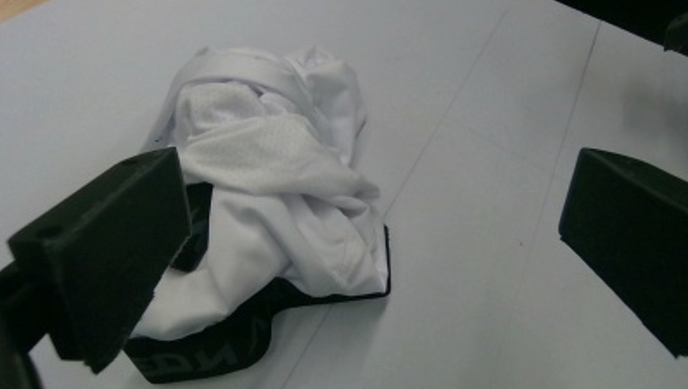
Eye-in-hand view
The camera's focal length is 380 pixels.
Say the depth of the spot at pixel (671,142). around 317mm
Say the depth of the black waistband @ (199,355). around 156mm
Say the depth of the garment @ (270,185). around 143mm
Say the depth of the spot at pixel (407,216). around 238mm
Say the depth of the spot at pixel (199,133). around 151mm
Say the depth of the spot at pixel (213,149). around 144mm
